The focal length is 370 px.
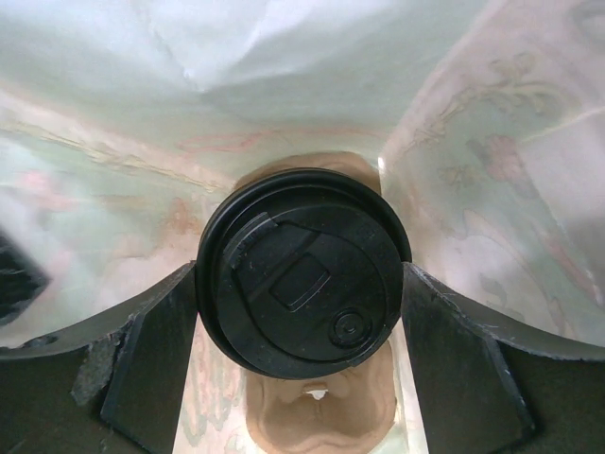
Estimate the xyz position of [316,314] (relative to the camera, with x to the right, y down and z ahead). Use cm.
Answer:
(0.4, 2.9, 11.9)

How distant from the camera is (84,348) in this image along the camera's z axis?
0.229 feet

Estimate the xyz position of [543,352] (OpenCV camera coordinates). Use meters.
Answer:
(0.042, 0.023, 0.063)

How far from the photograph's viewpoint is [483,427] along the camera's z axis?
80 millimetres

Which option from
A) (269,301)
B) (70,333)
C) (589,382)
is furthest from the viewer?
(269,301)

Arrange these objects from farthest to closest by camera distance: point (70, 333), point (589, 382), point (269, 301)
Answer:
point (269, 301)
point (70, 333)
point (589, 382)

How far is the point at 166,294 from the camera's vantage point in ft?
0.362

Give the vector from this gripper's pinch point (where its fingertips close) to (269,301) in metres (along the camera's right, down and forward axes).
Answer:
(-0.009, 0.007, -0.031)

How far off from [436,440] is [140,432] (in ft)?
0.275

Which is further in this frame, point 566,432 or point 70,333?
point 70,333

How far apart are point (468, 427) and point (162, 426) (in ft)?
0.273

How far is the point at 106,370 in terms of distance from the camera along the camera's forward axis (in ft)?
0.249

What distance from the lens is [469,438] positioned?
8.7cm

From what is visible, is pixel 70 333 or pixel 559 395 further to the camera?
pixel 70 333

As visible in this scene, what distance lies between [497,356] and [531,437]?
1.5 cm

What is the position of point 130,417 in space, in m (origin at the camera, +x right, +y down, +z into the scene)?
(-0.041, 0.046, 0.086)

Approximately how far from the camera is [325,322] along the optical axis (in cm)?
12.0

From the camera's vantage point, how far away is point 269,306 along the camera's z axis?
11.8 cm

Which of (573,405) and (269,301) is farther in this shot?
(269,301)

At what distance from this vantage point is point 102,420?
74mm

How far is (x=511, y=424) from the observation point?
7.0cm

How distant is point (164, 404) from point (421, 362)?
8.2cm

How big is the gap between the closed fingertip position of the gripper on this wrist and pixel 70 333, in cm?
8.5

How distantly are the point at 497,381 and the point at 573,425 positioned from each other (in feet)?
0.057

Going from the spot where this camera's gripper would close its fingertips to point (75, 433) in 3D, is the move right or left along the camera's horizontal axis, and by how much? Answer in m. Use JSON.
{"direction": "left", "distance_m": 0.041}
